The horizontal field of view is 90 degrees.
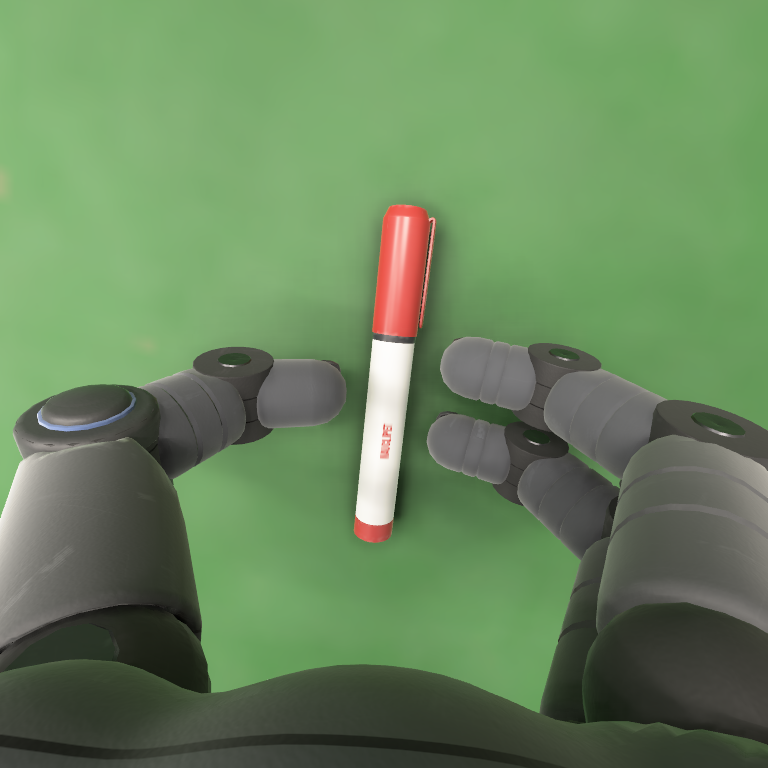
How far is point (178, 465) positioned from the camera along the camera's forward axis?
99 millimetres

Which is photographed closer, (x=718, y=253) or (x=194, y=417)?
(x=194, y=417)

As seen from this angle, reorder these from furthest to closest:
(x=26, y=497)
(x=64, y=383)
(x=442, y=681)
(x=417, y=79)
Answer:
(x=64, y=383) → (x=417, y=79) → (x=26, y=497) → (x=442, y=681)

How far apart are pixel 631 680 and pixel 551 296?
14.3 centimetres

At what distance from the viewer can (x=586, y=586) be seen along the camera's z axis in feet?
0.281

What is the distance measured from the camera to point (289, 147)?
14.9cm

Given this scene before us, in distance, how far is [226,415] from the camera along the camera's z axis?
10.9 cm

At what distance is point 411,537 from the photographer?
0.598ft

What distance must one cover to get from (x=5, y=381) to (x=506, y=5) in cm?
25.3

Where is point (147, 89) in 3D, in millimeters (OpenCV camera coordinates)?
(-90, -112, 146)

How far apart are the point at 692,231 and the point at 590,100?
0.213 ft

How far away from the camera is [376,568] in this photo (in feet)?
0.610

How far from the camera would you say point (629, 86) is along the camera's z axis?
0.143m

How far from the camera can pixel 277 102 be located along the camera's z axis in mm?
146

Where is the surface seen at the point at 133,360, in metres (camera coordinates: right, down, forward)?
(-0.109, -0.010, 0.167)

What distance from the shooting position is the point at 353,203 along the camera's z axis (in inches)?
6.02

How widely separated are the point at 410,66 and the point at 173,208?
0.349 feet

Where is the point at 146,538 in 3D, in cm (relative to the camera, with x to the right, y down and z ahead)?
(-3.8, 2.5, 6.2)

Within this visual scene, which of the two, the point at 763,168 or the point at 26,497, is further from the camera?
the point at 763,168

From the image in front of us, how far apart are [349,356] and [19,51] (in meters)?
0.167

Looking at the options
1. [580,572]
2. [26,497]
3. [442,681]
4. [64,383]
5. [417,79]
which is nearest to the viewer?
[442,681]

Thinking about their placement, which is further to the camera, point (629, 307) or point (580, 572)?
point (629, 307)

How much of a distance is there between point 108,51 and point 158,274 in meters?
0.081
